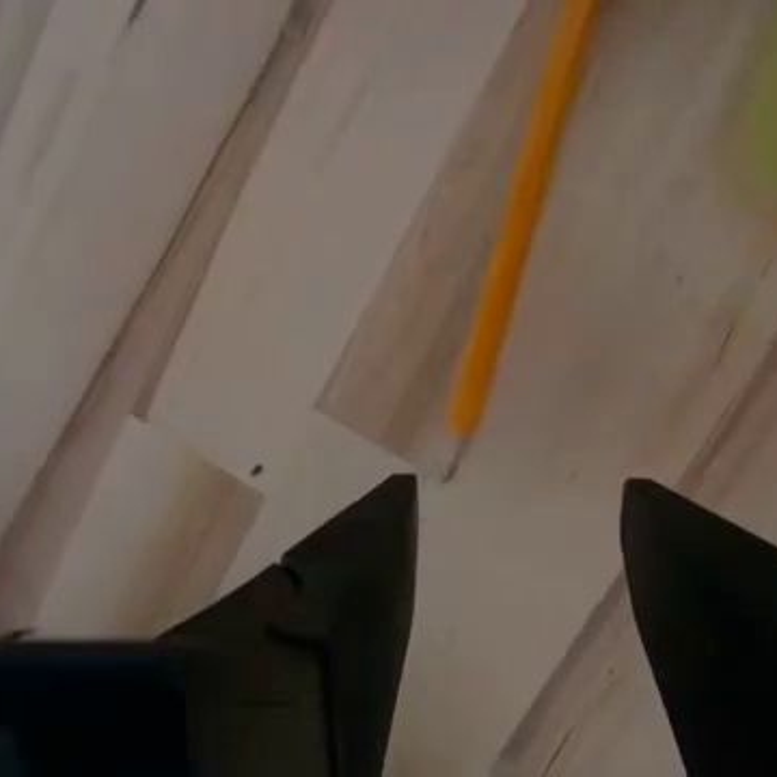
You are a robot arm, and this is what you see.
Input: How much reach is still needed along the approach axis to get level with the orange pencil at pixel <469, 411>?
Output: approx. 2.9 in
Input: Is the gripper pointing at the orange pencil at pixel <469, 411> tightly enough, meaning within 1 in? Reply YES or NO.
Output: YES
